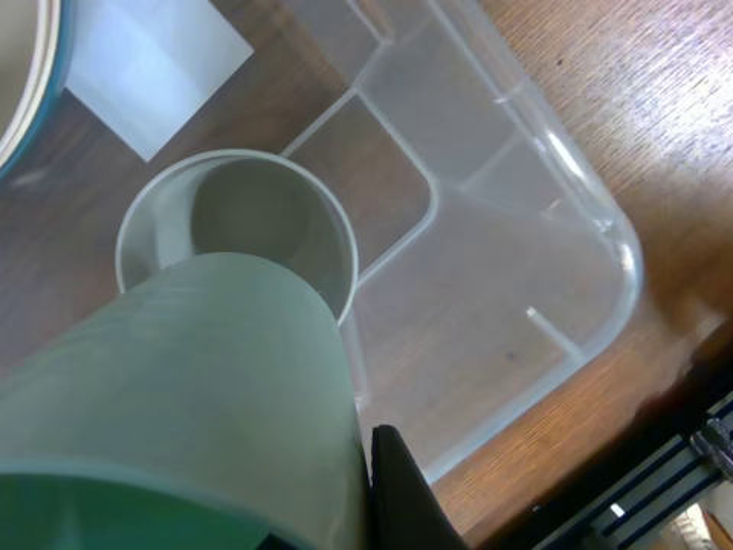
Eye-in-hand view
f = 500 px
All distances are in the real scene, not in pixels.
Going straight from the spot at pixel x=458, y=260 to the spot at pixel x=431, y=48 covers 108 mm.
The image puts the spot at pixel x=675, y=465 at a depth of 317 mm.
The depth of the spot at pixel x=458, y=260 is 272 mm.
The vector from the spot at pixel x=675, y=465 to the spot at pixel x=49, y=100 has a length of 389 mm.
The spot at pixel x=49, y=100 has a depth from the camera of 172 mm.
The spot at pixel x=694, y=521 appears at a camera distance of 340 mm.
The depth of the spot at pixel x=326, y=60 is 231 mm.
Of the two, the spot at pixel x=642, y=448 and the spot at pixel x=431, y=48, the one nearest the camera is the spot at pixel x=431, y=48.
